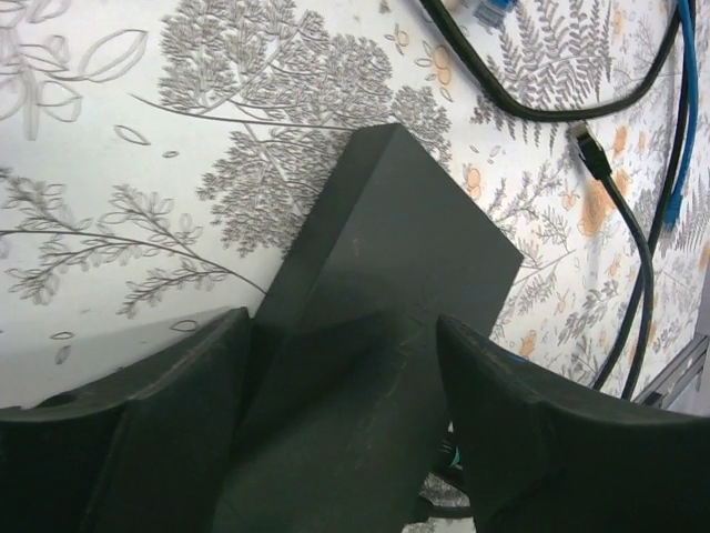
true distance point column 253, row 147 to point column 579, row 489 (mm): 126
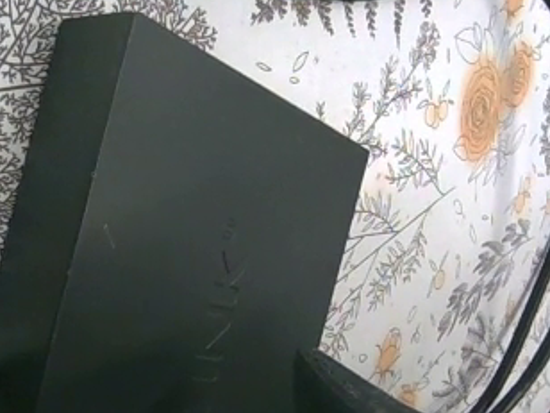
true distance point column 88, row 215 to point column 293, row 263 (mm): 70
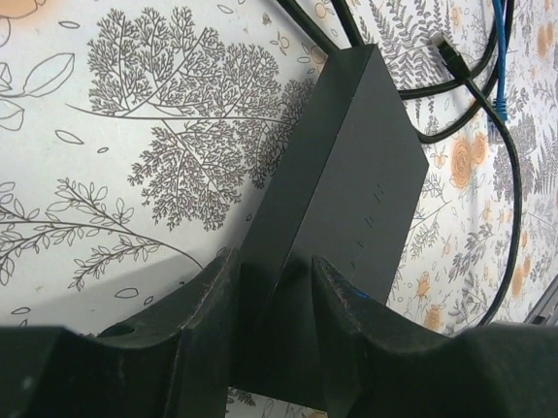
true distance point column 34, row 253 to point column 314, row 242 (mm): 100
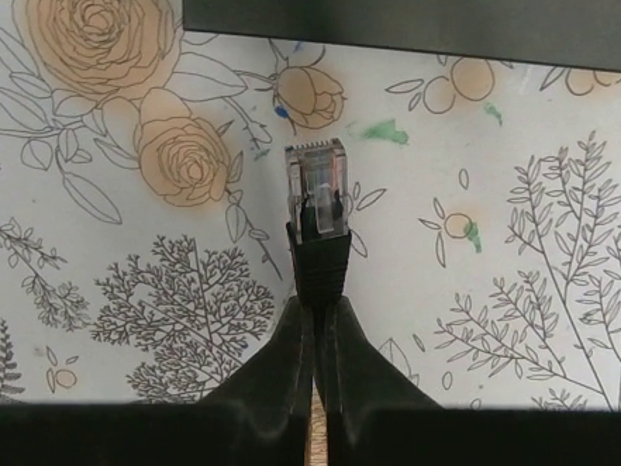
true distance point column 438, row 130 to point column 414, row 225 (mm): 29
